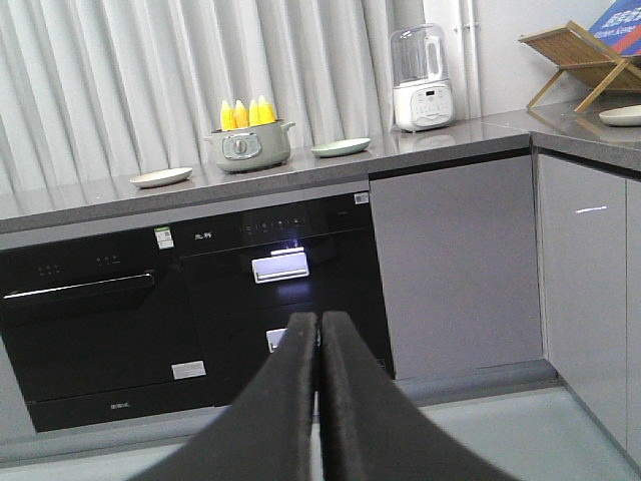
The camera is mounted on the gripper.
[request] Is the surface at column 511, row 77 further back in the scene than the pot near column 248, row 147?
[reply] yes
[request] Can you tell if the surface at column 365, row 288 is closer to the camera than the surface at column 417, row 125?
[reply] yes
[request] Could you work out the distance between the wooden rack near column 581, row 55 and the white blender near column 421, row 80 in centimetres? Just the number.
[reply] 51
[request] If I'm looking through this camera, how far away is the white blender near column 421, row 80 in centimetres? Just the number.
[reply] 179
